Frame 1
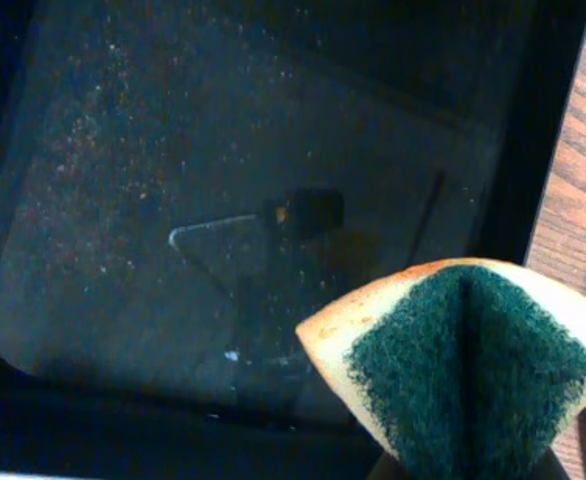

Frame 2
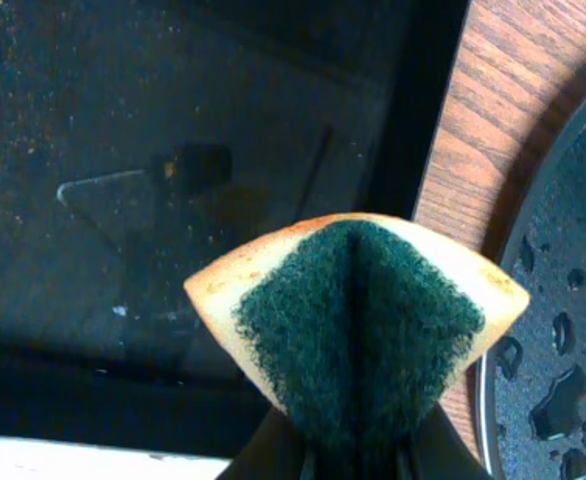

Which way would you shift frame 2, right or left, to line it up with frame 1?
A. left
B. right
B
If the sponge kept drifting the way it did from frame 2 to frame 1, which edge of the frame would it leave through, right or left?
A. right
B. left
A
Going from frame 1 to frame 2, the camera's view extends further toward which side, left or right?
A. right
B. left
A
